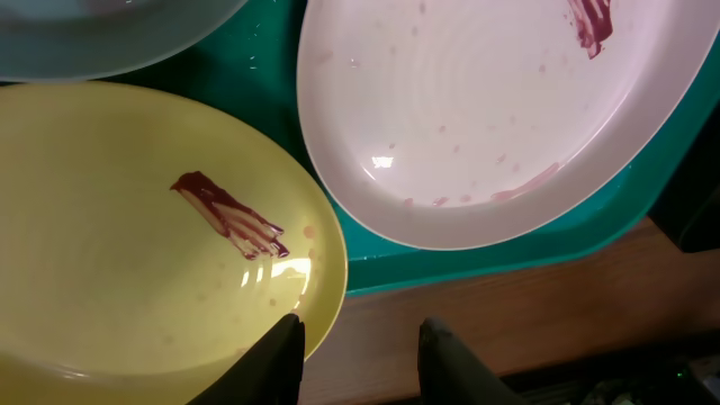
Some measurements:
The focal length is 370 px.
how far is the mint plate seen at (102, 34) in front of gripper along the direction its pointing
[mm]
60

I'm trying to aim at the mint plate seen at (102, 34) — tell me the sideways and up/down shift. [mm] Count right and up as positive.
(-84, 70)

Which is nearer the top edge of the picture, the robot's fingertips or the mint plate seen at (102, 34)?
the mint plate seen at (102, 34)

